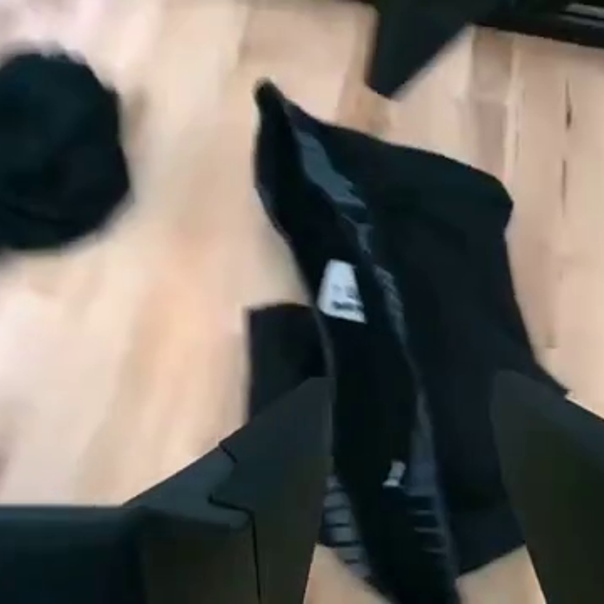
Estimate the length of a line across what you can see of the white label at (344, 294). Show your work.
Real span ≈ 3.2 cm
Opposite edges: (340, 317), (351, 266)
Span in the image = √((351 - 340)² + (317 - 266)²) = 52 px
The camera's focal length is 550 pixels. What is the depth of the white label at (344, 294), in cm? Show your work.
Depth = focal length × real span / span in the image = 550 × 3.2 / 52 = 33.8 cm
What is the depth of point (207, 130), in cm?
44.2
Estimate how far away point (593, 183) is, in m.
0.427
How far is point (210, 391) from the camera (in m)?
0.357
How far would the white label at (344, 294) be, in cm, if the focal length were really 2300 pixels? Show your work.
Depth = focal length × real span / span in the image = 2300 × 3.2 / 52 = 141.5 cm
